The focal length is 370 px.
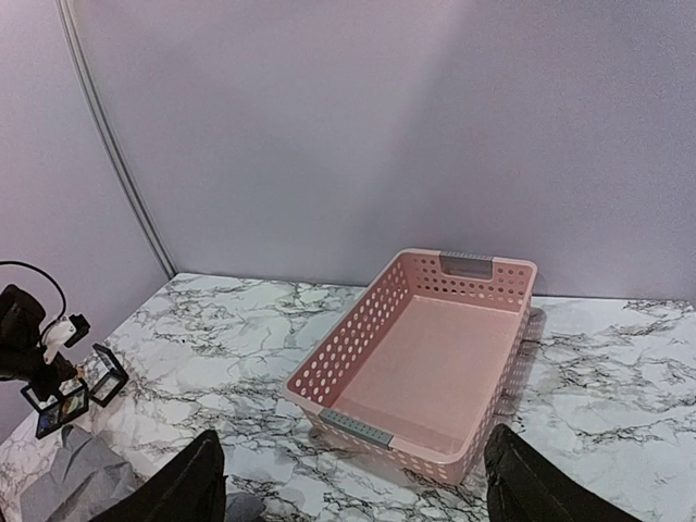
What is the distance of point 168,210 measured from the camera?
2.633 ft

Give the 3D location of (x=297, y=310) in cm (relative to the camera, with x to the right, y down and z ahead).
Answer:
(-9.2, 8.9, 64.4)

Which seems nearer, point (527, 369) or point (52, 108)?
point (527, 369)

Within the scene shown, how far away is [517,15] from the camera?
0.32 meters

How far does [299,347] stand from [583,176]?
46.7 centimetres

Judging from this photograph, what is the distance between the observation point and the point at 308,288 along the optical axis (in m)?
0.69

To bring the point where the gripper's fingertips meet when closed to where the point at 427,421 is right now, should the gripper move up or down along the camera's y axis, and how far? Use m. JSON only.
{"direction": "down", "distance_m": 0.129}

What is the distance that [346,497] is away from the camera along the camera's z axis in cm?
32.9

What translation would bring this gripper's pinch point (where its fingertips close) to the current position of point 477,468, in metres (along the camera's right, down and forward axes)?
(0.128, 0.157, 0.225)

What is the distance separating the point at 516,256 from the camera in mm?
489

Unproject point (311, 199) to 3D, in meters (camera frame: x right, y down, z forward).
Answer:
(-0.062, -0.098, 0.598)

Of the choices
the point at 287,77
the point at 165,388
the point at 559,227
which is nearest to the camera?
the point at 559,227

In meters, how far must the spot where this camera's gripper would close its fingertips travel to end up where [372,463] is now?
0.31

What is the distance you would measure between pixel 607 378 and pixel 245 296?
648mm

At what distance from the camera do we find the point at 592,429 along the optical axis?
12.03 inches

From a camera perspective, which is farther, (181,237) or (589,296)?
(181,237)

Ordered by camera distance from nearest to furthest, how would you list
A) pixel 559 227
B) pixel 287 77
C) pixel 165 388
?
pixel 559 227, pixel 287 77, pixel 165 388

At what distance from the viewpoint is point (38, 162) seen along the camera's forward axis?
602mm

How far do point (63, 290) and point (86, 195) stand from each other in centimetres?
23.2

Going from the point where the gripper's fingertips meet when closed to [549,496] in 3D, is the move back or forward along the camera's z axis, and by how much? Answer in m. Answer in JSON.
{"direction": "back", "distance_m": 0.037}

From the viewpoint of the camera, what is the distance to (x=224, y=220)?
72.6cm

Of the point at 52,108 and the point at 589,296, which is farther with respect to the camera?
the point at 52,108

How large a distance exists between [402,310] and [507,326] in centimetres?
16.2

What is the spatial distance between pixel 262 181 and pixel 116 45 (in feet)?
1.52

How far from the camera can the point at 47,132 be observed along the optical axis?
61.0 cm

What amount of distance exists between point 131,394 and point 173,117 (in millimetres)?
521

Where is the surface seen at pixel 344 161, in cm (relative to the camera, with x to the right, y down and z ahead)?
(-0.8, -14.3, 53.0)
